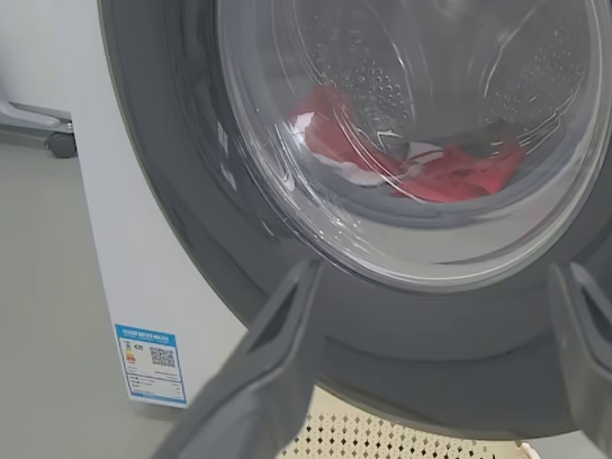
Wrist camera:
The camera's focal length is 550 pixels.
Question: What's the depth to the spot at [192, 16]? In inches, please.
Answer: 16.5 in

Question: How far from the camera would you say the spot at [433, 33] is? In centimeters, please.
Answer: 42.8 cm

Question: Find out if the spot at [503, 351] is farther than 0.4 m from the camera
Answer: nope

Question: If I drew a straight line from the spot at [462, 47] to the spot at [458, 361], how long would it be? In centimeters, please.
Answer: 24.6 cm

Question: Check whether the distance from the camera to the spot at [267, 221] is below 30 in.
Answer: yep

